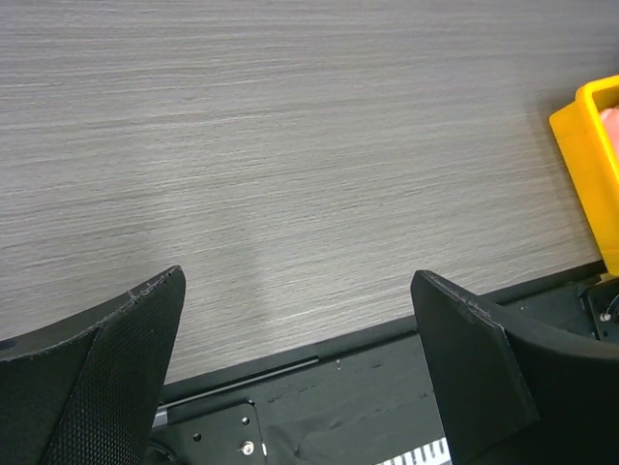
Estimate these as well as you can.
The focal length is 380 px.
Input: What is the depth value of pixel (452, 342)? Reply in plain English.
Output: It's roughly 4.4 inches from the lens.
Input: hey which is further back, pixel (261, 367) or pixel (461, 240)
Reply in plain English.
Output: Pixel (461, 240) is deeper.
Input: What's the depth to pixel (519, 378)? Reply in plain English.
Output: I'd say 3.1 inches.
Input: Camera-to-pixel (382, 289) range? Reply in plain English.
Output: Pixel (382, 289) sits about 15.0 inches away.
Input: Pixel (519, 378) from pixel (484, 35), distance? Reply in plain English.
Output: Straight line: 20.4 inches.
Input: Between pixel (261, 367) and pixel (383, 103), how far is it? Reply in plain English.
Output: Around 11.8 inches.
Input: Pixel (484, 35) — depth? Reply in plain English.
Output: The camera is 18.8 inches from pixel (484, 35).
